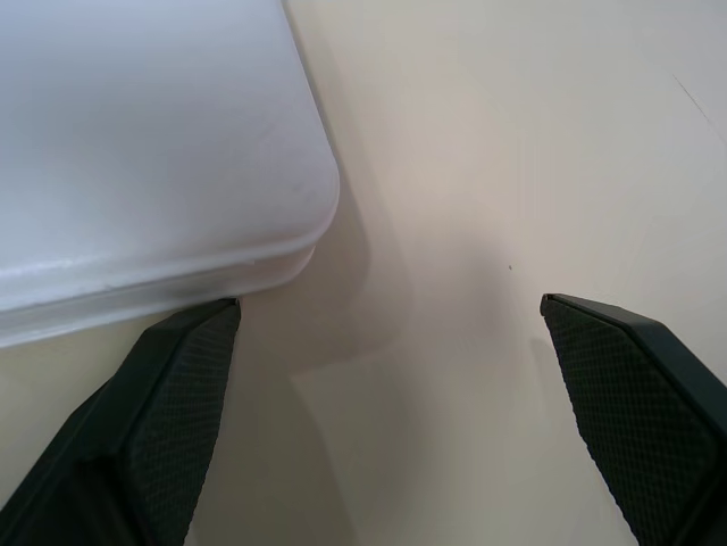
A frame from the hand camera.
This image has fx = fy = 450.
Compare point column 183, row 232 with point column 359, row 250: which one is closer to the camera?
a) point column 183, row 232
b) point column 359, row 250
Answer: a
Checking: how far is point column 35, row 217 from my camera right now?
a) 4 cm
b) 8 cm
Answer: b
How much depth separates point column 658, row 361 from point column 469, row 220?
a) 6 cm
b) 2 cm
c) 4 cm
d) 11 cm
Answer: a
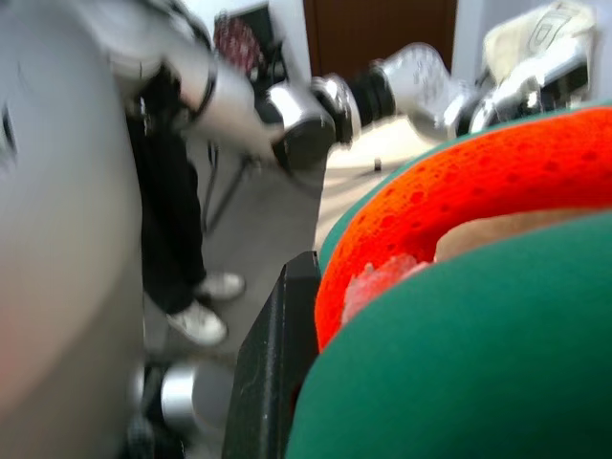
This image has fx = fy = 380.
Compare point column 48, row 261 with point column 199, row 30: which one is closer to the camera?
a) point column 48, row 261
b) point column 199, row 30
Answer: a
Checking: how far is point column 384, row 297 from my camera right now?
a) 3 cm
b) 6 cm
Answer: b
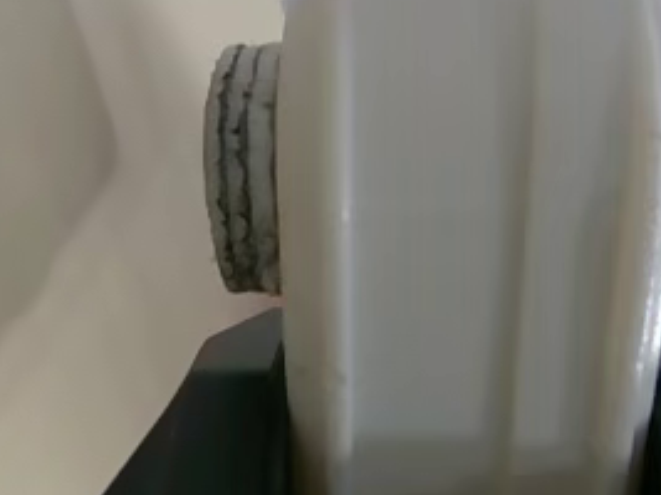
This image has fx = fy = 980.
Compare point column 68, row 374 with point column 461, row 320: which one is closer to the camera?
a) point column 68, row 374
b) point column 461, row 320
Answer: b
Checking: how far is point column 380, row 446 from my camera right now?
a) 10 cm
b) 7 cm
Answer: b
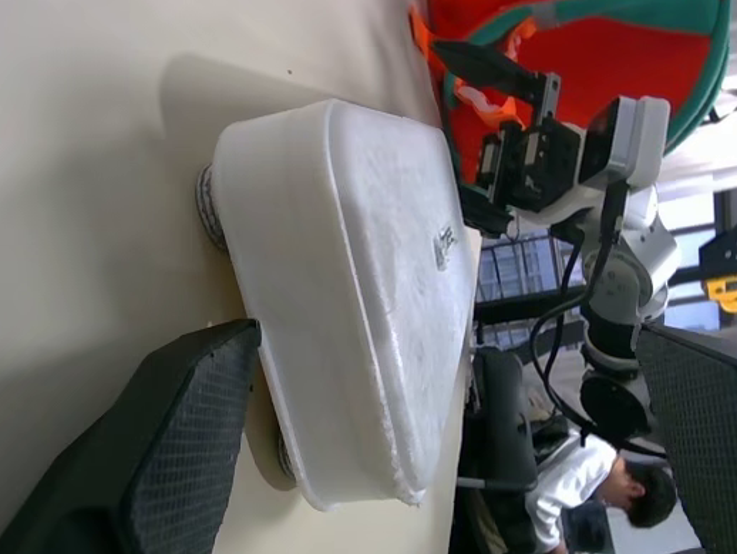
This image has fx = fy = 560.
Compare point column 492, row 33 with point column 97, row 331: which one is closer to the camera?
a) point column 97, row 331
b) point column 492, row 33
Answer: a
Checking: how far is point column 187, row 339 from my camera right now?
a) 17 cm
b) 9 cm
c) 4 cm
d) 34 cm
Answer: b
